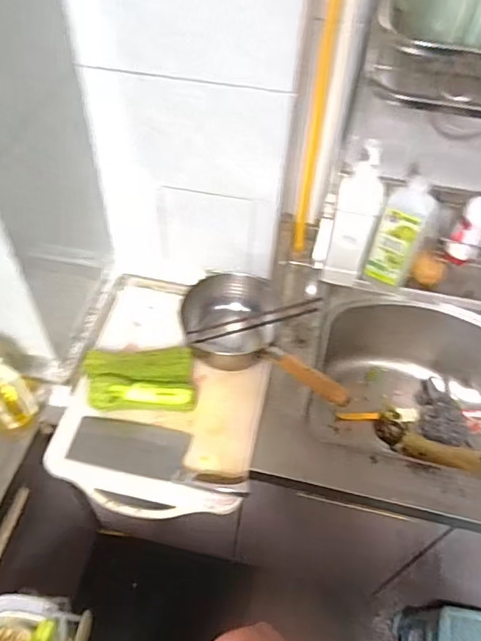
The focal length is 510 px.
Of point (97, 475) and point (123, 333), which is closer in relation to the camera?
point (97, 475)

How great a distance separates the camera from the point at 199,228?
928mm

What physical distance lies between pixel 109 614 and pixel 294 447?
2.823 feet

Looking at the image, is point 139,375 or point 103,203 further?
point 103,203

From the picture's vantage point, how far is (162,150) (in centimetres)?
83.5

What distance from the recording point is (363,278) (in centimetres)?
106.1

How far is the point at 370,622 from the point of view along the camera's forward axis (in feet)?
4.311

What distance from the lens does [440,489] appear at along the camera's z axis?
79.2 centimetres

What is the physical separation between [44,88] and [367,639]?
143.1 centimetres

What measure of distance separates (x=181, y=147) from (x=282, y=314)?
0.322m

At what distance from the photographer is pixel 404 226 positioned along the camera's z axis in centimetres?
95.4

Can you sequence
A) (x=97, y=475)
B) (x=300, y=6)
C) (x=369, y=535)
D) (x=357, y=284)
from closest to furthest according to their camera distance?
(x=300, y=6) → (x=97, y=475) → (x=357, y=284) → (x=369, y=535)

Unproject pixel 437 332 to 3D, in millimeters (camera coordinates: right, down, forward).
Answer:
(448, 32, 1201)

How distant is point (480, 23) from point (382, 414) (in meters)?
0.741

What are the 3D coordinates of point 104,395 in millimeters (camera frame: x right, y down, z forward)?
(-214, 118, 788)

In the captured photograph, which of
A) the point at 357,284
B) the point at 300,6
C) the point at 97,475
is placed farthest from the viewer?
the point at 357,284

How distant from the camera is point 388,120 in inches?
39.47

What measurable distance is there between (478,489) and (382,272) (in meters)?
0.446

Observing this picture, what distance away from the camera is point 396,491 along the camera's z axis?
2.629 feet

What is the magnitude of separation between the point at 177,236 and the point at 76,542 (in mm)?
787

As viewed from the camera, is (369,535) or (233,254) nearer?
(233,254)

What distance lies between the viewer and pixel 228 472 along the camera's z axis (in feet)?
2.469

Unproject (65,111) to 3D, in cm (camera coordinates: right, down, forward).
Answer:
(-25.5, -30.0, 77.2)
